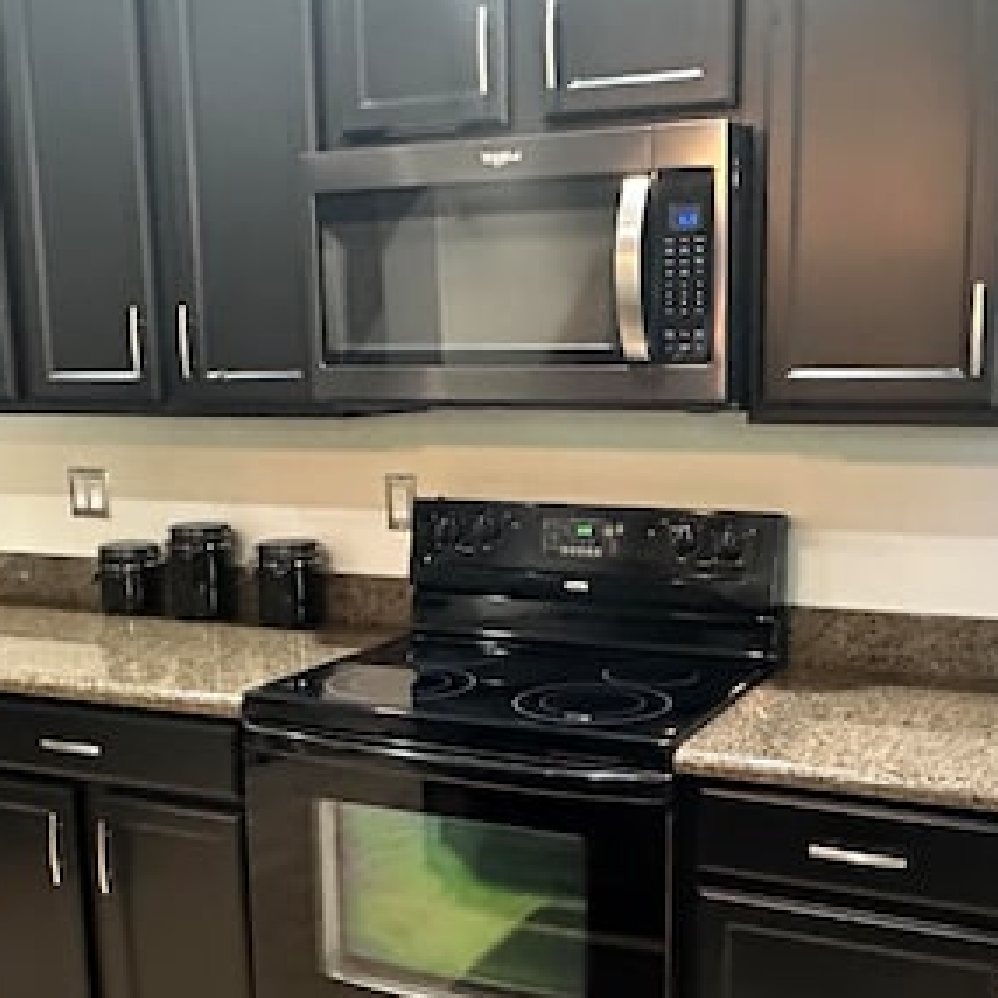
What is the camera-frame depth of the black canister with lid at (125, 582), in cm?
310.4
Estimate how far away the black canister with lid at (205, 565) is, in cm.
302.7
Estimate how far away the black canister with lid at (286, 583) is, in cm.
293.0
